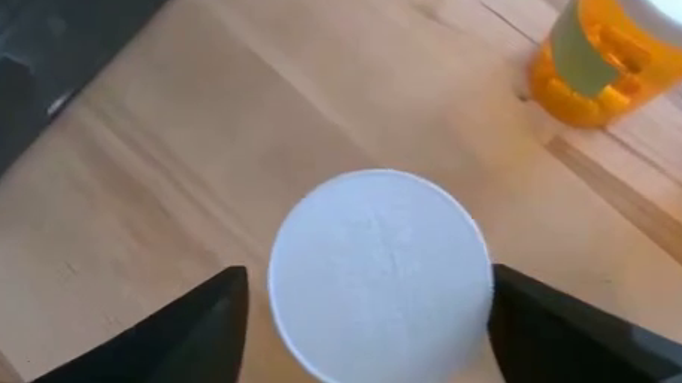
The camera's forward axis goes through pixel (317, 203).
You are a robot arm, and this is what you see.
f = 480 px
- Using camera axes x right, y down, z forward, what displacement in m would take the gripper's fingertips to the white lid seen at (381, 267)?
= (0.000, -0.005, -0.014)
